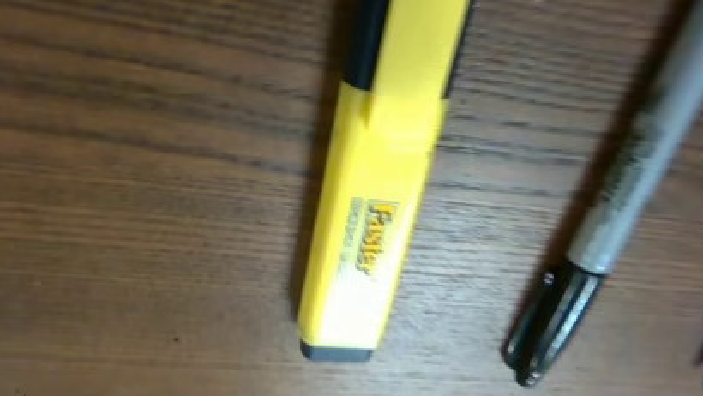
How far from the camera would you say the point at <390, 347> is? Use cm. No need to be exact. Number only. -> 18
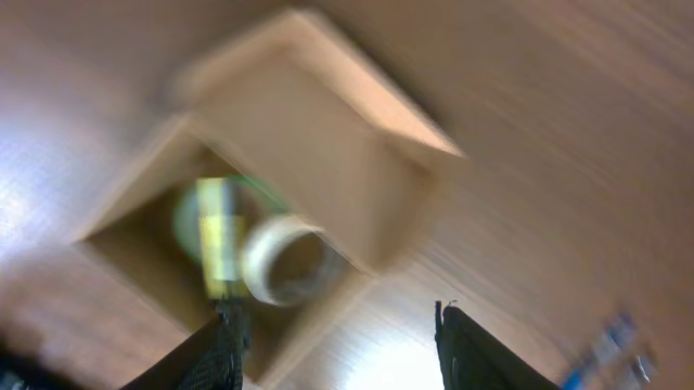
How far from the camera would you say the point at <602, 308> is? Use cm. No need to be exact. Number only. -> 39
